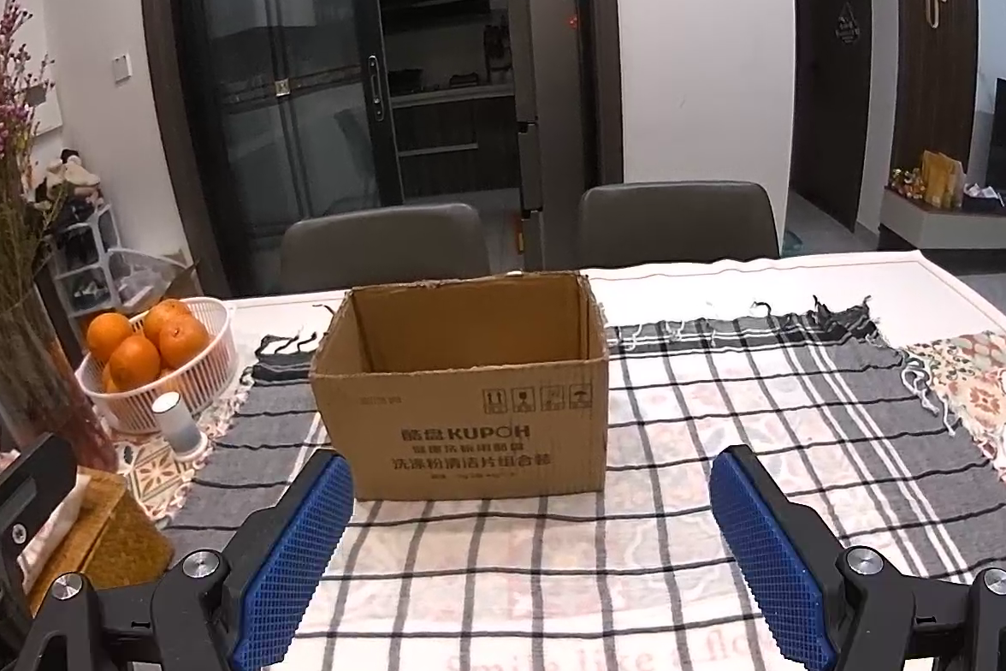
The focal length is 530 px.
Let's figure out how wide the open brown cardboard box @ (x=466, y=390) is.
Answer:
23 centimeters
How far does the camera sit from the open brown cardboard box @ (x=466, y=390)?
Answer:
39 centimeters
